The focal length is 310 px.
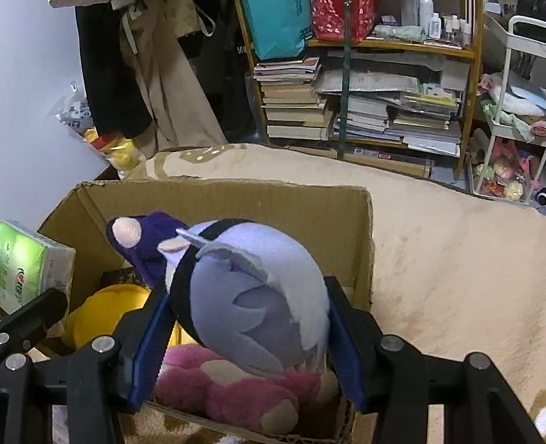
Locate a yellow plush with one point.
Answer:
(117, 313)

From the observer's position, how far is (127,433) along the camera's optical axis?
0.611ft

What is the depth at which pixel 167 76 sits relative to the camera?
2.818ft

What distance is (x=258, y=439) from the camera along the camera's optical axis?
0.327 feet

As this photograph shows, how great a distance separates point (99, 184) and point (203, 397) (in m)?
0.189

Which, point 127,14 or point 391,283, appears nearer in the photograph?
point 391,283

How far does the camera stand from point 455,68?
718mm

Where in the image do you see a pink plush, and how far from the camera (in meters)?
[234, 389], 0.144 meters

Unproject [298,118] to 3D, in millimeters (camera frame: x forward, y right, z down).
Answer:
(959, 84, -328)

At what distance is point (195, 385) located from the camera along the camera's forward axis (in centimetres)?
15.4

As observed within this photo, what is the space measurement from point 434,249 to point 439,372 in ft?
0.758

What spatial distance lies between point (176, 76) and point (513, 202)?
3.599ft

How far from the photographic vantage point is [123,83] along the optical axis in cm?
78.2

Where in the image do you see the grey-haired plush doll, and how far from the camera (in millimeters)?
[249,298], 85 millimeters

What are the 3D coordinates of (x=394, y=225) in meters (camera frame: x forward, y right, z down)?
(0.301, 0.123, 0.005)

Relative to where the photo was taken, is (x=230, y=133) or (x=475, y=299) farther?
(x=230, y=133)

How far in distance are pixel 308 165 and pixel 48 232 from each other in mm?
309

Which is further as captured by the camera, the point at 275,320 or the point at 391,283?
the point at 391,283

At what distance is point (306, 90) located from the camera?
2.865 ft

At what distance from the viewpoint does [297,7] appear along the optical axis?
679 millimetres
